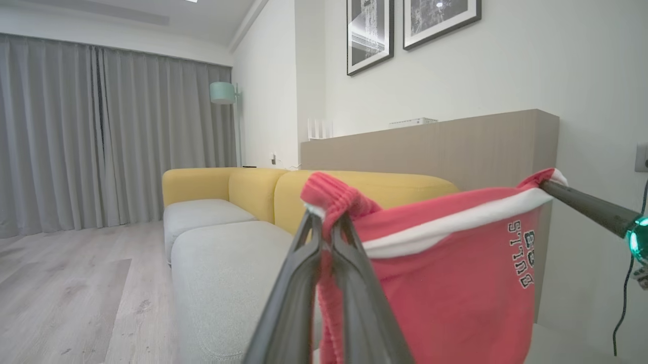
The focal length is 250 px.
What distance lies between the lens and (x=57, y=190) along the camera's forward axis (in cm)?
250.3

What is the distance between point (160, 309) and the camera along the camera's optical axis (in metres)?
1.203

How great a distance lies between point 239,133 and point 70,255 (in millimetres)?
2097

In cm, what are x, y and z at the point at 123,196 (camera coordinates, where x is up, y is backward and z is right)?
(-4.2, -283.0, -233.9)

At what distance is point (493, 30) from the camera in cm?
102.6

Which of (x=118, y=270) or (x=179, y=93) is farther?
(x=179, y=93)

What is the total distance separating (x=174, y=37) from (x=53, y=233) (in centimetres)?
257.1

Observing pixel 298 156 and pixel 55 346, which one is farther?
pixel 298 156

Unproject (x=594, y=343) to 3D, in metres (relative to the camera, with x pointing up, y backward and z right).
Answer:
(-0.532, -0.808, 0.957)

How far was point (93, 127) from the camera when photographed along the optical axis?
262.0 cm

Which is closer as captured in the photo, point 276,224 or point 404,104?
point 404,104

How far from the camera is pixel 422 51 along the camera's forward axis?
131.0 centimetres

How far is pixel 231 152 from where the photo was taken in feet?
11.372

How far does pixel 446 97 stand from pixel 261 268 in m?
1.172

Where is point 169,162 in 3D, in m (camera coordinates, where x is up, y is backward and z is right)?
(0.387, -3.065, -1.927)

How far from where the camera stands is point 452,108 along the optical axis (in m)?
1.205

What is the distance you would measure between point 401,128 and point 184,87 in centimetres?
306.2

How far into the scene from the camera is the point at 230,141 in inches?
135.75

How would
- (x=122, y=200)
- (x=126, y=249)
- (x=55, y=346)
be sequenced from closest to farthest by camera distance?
(x=55, y=346), (x=126, y=249), (x=122, y=200)

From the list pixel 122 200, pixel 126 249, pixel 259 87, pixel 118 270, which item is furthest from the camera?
pixel 122 200

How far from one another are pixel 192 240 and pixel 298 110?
1.222 meters

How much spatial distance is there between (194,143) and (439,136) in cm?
311.1

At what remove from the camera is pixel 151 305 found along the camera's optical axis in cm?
122.9
